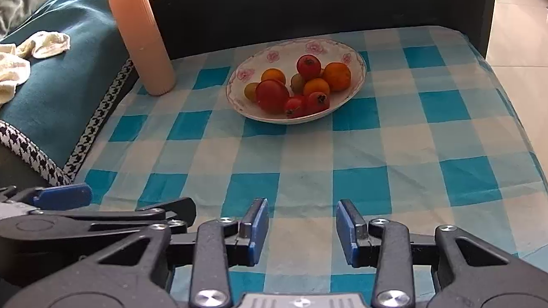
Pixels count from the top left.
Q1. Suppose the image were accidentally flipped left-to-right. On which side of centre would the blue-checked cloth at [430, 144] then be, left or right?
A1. left

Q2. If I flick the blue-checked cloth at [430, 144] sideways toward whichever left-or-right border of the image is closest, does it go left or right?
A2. right

